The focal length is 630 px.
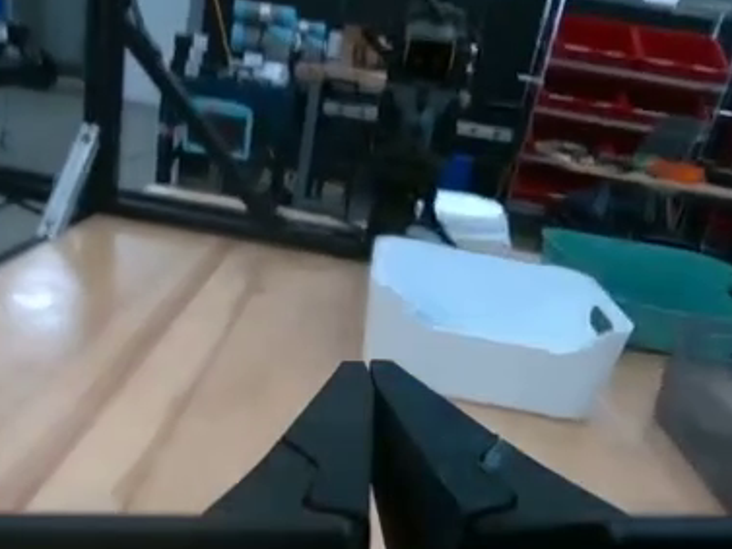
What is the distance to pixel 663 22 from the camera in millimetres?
3909

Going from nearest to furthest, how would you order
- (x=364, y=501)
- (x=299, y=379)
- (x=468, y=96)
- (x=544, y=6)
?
(x=364, y=501), (x=299, y=379), (x=468, y=96), (x=544, y=6)

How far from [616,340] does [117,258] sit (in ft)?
1.41

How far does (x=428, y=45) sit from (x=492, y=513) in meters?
0.56

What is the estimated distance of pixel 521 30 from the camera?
3.85 metres

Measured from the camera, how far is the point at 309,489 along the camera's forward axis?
6.2 cm

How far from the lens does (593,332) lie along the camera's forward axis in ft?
1.74

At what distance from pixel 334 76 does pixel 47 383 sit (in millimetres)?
370

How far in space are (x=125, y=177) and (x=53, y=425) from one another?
1.543 feet

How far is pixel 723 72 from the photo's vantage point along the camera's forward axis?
149.48 inches

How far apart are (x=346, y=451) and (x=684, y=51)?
171.35 inches

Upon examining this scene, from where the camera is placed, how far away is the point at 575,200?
319.5 centimetres

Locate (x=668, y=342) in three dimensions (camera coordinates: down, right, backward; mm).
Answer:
(65, 285, -623)

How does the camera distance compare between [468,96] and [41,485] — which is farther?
[468,96]

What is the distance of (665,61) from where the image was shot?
3.79 m

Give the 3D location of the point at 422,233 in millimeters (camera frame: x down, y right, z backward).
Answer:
(-48, 64, -747)

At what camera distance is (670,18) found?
12.824 feet

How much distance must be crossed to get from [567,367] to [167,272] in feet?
1.14

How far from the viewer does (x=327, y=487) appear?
2.45 inches

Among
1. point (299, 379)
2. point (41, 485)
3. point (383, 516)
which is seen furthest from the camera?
point (299, 379)

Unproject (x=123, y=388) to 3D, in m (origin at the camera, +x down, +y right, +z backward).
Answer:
(0.073, -0.156, -0.387)

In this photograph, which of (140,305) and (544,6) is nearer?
(140,305)

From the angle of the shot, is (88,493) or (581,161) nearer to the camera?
(88,493)
